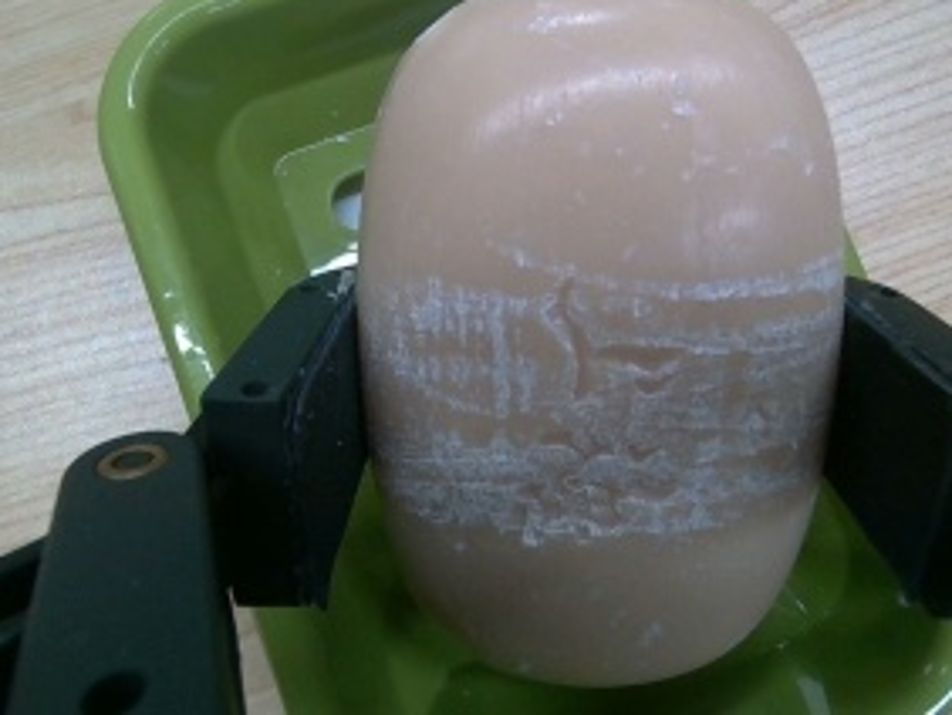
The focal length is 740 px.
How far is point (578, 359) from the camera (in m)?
0.07
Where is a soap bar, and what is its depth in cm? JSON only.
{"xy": [599, 234], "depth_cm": 6.4}
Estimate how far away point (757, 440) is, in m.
0.07
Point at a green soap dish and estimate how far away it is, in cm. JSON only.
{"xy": [251, 69], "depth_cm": 10.7}
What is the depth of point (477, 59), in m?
0.07
